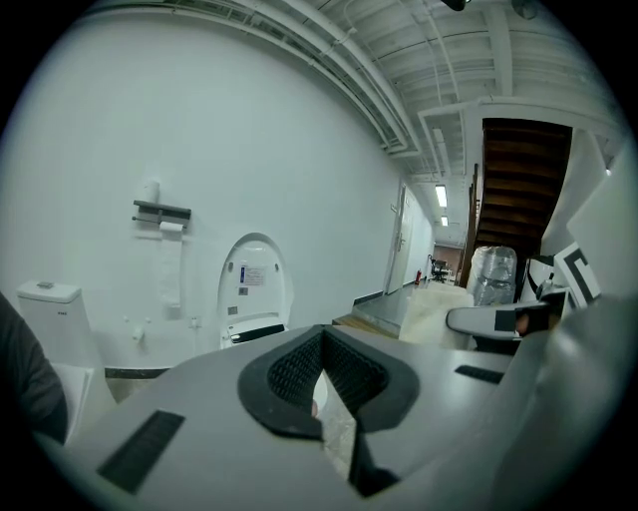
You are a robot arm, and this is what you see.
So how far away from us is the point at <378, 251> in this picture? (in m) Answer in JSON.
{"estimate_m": 2.04}
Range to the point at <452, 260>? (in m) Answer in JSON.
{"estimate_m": 3.58}
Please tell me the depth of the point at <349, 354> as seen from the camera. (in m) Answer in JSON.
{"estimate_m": 0.08}
